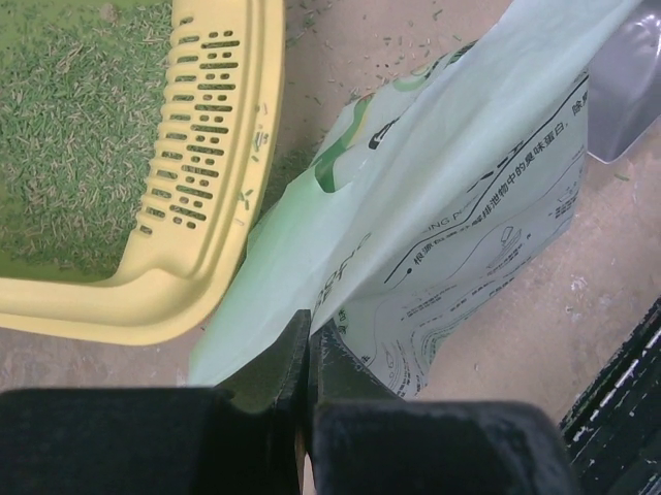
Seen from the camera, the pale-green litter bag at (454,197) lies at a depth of 11.7 centimeters.
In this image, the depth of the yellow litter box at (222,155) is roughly 24.0 centimeters.
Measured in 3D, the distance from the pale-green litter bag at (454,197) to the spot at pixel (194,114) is 18.4 centimeters.
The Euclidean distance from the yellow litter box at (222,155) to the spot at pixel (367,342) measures 14.5 centimeters.
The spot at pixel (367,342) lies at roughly 16.6 centimeters from the camera.
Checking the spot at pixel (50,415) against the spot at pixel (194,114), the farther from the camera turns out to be the spot at pixel (194,114).
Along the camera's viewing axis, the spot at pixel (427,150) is 12.1 centimeters out.
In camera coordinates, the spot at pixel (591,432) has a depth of 29.9 centimeters.
